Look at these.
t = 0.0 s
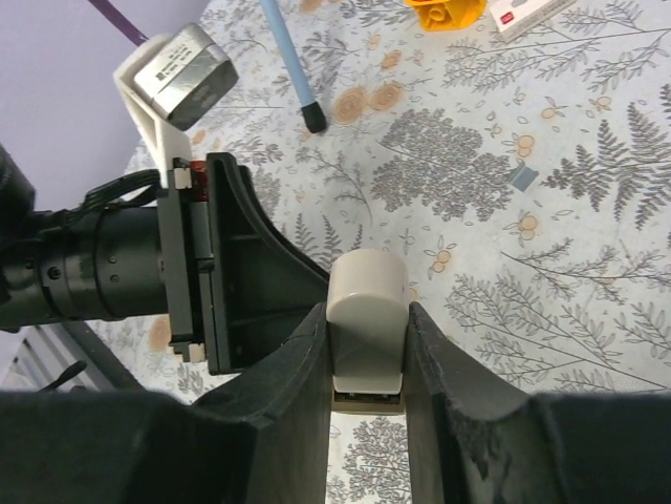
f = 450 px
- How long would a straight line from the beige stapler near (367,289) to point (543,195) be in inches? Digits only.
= 8.5
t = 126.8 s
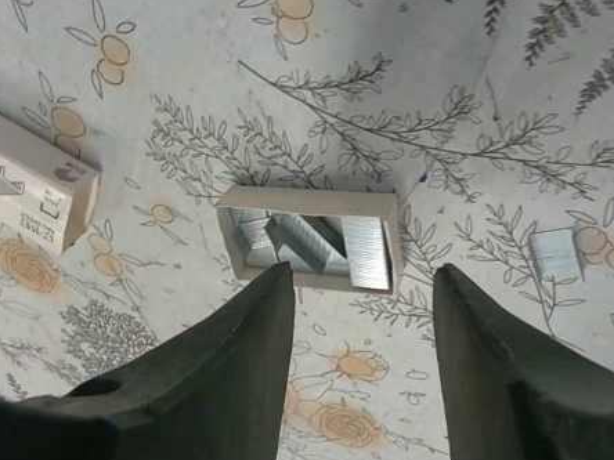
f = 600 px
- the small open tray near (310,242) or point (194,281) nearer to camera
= small open tray near (310,242)
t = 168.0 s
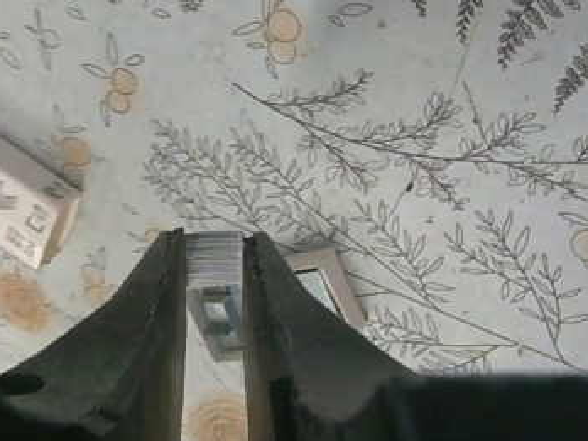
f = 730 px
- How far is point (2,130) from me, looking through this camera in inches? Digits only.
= 10.5
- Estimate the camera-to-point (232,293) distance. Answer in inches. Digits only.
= 9.9
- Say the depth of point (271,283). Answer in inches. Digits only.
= 4.4
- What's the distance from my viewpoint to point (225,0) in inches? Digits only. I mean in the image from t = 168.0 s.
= 8.5
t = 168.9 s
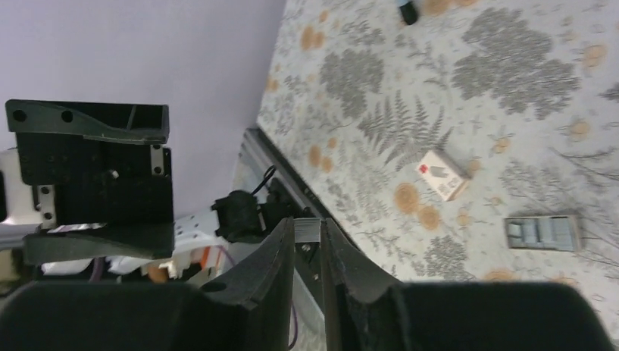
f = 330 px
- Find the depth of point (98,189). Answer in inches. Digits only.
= 9.9
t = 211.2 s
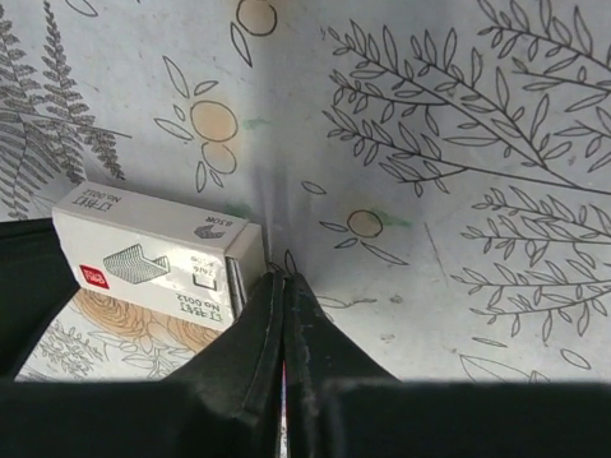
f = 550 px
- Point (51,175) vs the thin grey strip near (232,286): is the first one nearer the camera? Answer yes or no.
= no
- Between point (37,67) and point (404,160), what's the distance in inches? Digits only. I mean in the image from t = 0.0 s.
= 21.0
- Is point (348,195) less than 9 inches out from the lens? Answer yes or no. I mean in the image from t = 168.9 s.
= no
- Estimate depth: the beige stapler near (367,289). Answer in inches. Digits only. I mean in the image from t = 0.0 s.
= 4.4
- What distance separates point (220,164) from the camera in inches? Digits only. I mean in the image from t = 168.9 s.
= 34.5
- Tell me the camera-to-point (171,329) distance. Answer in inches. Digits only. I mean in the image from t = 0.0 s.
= 8.4
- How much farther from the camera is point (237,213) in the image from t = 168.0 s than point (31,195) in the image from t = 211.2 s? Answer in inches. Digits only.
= 2.7
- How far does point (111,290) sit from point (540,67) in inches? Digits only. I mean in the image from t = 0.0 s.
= 12.0
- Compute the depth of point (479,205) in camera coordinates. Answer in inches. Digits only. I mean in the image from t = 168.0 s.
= 8.6
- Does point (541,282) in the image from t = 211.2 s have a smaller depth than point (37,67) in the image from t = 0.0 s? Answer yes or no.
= yes
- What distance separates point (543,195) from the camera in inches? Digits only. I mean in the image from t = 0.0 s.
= 11.1
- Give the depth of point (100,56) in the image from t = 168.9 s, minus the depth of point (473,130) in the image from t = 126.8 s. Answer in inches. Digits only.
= 17.9
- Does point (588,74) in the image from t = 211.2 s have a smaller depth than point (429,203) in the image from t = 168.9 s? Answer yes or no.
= yes
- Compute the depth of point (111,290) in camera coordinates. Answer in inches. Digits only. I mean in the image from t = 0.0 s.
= 8.7
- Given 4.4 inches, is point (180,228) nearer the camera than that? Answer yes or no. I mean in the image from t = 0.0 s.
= no
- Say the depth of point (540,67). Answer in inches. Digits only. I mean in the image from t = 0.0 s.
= 12.3
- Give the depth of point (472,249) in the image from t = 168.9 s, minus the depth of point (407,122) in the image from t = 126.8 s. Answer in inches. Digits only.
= 7.2
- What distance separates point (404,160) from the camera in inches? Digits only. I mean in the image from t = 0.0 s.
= 14.2
